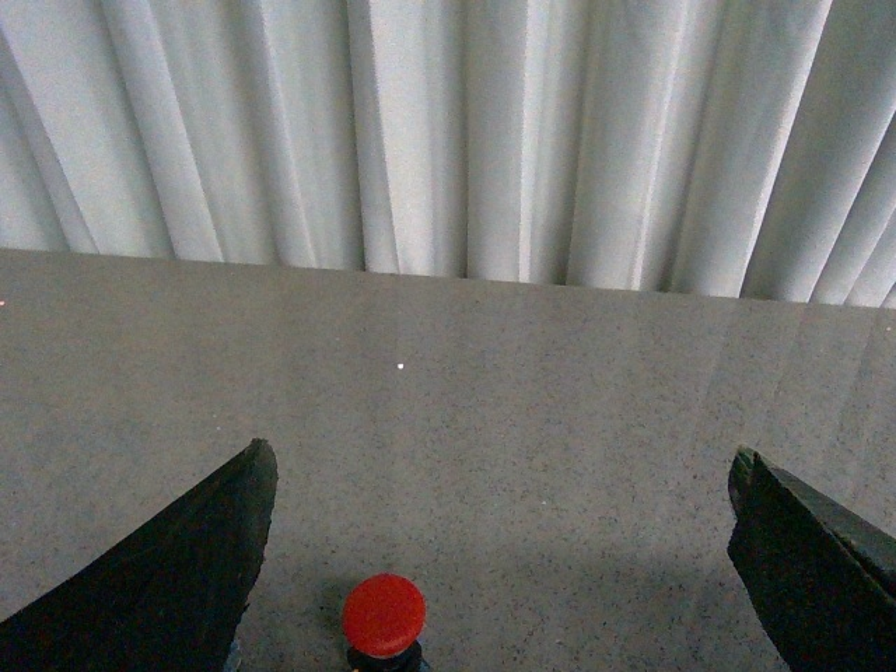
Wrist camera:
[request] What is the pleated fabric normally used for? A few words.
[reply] Covering windows or giving privacy
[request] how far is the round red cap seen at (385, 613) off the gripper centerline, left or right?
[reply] Roughly 3.7 cm left.
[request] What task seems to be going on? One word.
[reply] Grasping
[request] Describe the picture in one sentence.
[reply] Two dark gripper fingers reach over a speckled grey-brown surface, with a round red-topped object at the bottom edge and pale pleated curtains behind.
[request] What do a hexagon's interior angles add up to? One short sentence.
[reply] They add up to 720 degrees.
